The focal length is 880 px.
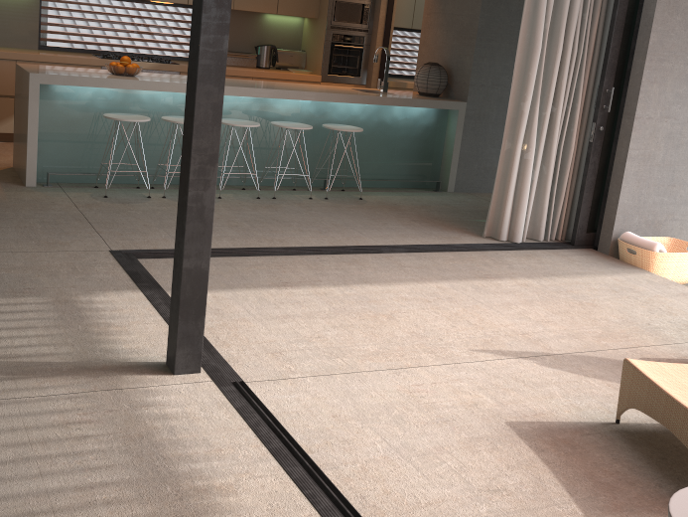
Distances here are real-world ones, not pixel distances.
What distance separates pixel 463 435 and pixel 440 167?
5523 mm

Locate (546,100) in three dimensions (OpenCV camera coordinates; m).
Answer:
(1.56, -1.21, 6.77)

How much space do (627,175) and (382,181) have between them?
99.0 inches

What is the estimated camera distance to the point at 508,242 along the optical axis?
6.97m

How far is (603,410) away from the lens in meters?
4.04

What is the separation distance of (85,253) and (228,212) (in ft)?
5.51

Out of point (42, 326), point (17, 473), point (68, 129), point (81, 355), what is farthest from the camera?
point (68, 129)

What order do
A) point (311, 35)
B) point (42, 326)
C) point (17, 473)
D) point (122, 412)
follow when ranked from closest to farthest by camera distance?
point (17, 473)
point (122, 412)
point (42, 326)
point (311, 35)

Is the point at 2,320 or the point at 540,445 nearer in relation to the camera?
the point at 540,445

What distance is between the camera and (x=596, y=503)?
3.22 meters

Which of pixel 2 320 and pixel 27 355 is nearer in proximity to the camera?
pixel 27 355

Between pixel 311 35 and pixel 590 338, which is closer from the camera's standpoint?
pixel 590 338

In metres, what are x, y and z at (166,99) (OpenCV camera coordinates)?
(-1.51, -1.35, 7.37)

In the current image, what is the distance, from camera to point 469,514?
3.04 metres

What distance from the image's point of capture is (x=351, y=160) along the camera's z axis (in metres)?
8.37

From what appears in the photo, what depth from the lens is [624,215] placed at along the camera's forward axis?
274 inches

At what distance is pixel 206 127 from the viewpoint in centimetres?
352

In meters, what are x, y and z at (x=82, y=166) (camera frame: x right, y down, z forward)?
(-2.18, -0.76, 7.21)

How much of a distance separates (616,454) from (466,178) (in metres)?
5.46

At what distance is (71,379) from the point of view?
361cm

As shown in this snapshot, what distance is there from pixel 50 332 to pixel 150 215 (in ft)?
8.15

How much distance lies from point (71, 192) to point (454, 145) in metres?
3.75

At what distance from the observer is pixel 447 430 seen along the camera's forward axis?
364cm
